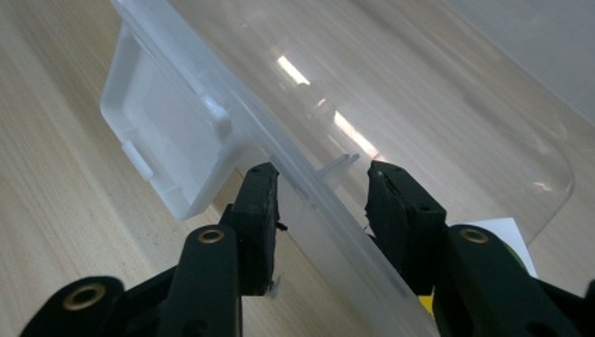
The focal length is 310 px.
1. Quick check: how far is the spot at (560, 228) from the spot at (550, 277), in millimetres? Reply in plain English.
The spot at (550, 277) lies at a distance from the spot at (560, 228) of about 33 millimetres.
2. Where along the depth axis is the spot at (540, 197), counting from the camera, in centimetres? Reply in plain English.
The spot at (540, 197) sits 19.3 centimetres from the camera.
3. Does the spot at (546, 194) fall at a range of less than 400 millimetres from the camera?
Yes.
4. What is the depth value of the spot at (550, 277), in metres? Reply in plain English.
The spot at (550, 277) sits 0.175 metres from the camera.
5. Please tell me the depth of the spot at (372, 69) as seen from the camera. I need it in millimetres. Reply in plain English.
The z-distance from the camera to the spot at (372, 69) is 219 millimetres.
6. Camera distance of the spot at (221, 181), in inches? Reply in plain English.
Measured from the camera, the spot at (221, 181) is 3.9 inches away.
